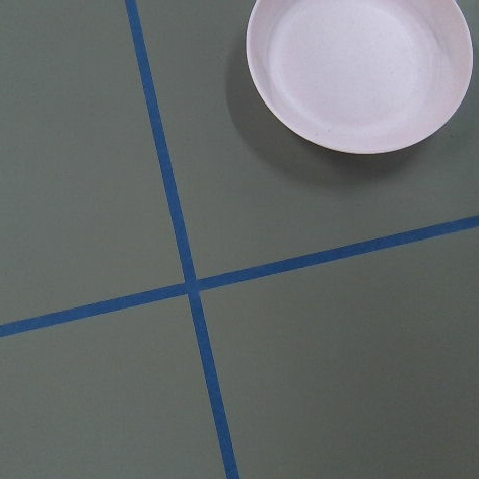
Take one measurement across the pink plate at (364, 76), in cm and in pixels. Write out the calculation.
Physical span ≈ 19.0 cm
Edge pixels: (253, 77), (470, 77)
Span in the image = 470 - 253 = 217 px
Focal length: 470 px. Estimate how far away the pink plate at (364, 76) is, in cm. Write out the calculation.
Distance = focal length × physical span / span in the image = 470 × 19.0 / 217 = 41.2 cm
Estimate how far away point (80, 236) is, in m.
0.410
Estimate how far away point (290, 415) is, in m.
0.390
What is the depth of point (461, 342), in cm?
40.1
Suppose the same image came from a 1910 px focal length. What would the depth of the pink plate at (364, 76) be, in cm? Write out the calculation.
Distance = focal length × physical span / span in the image = 1910 × 19.0 / 217 = 167.2 cm
